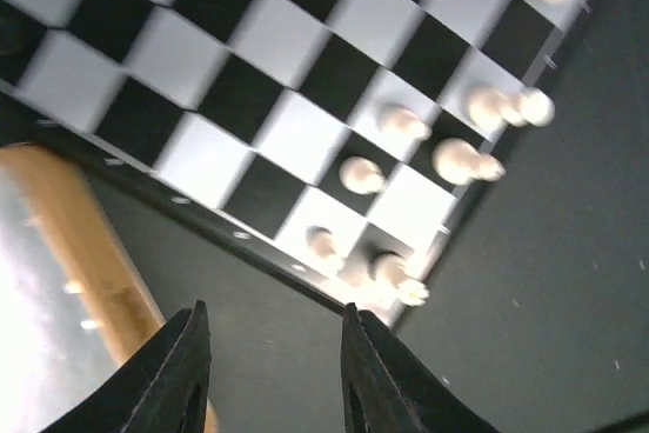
Going straight from the small black-and-white chequered board seen at x=227, y=34 to the white pawn seen at x=459, y=164 covers 11.7 cm.
The small black-and-white chequered board seen at x=227, y=34 is at a depth of 19.9 cm.
The width of the white pawn seen at x=459, y=164 is 1.8 cm.
The white pawn seen at x=459, y=164 sits 20.6 cm from the camera.
